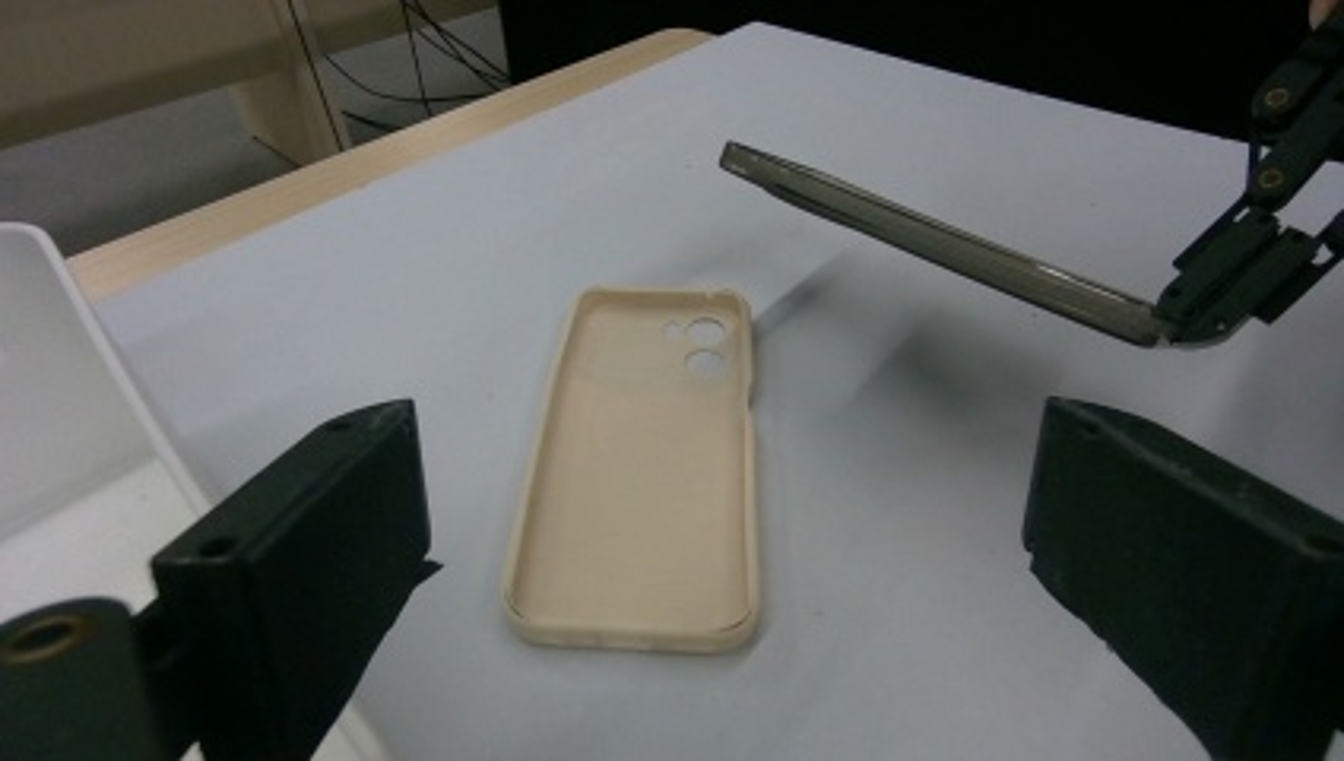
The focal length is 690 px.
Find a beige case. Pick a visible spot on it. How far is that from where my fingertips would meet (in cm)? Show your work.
Where the fingertips would meet: at (729, 426), depth ≈ 11.4 cm
Beige case: at (632, 546), depth ≈ 23.6 cm
Forward = object depth − fingertip depth = 23.6 − 11.4 = 12.2 cm
Right of the fingertips ≈ -2.3 cm
Down from the fingertips ≈ 4.9 cm
Distance = √(forward² + right² + down²) = √(12.2² + (-2.3)² + 4.9²) = 13.3 cm
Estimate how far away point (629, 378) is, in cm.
29.4
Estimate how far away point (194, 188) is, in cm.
175.0
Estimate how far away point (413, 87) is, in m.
2.037
